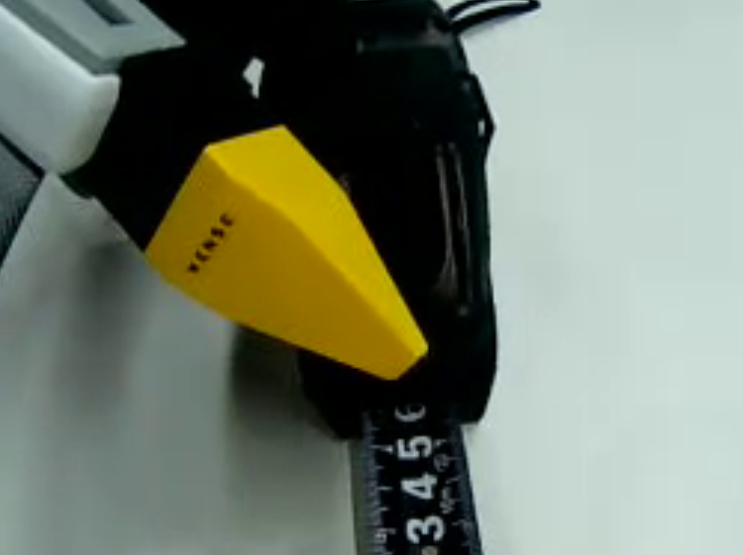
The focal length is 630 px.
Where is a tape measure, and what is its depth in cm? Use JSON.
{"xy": [414, 503], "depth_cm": 12.7}
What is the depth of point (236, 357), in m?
0.173
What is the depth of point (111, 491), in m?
0.149
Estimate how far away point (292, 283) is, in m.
0.103
